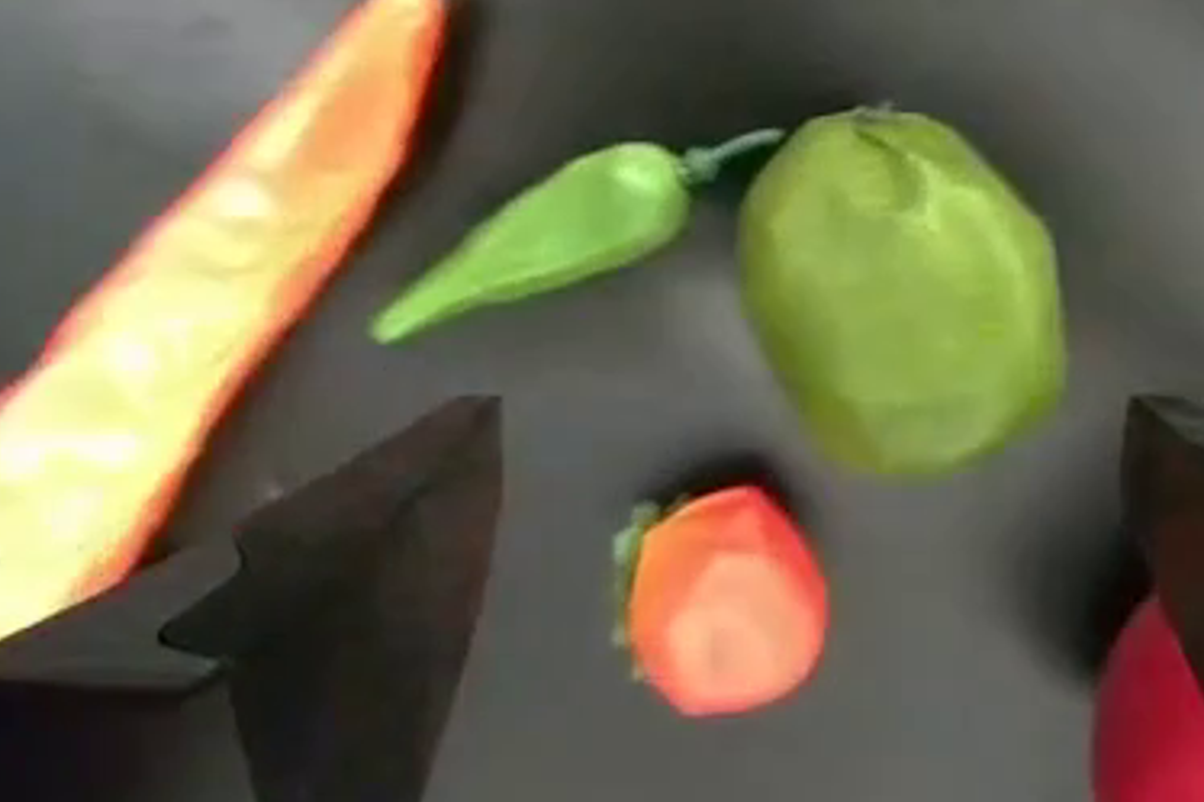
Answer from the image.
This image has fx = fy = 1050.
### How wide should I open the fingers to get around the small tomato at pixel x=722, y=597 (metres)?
0.032 m

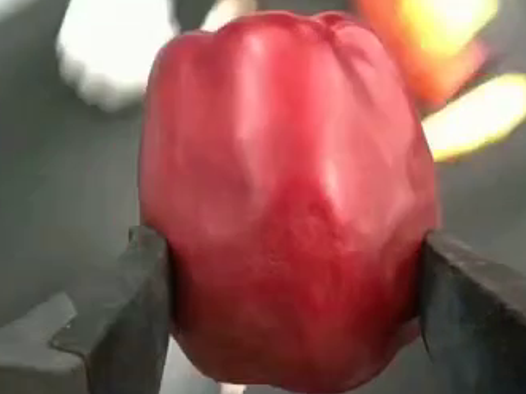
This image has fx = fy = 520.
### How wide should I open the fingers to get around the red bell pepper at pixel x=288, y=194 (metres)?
0.062 m

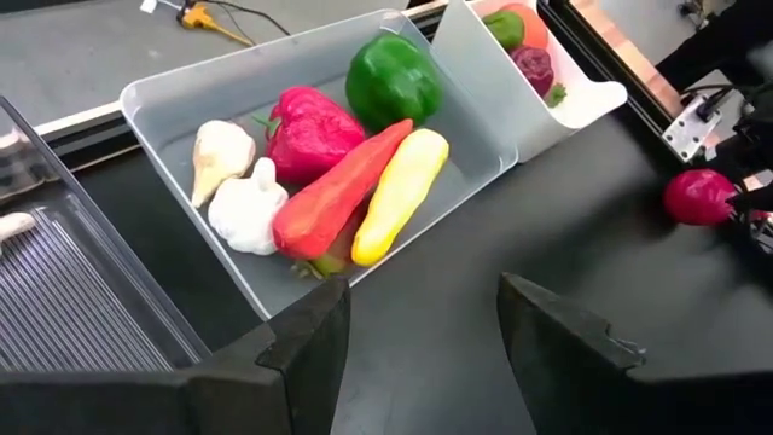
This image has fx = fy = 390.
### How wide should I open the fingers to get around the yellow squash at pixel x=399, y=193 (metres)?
0.034 m

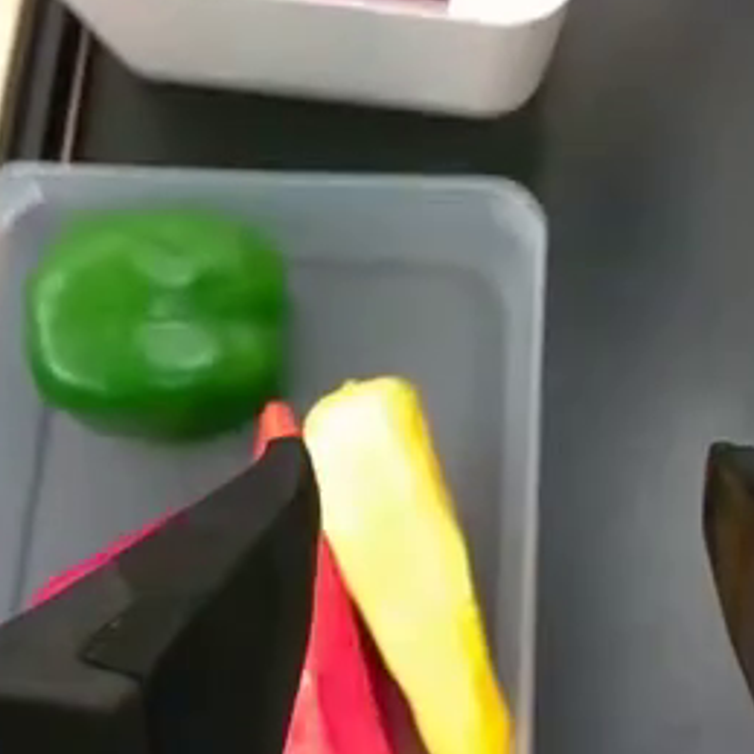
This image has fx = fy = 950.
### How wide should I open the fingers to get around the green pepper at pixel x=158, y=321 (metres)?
0.079 m

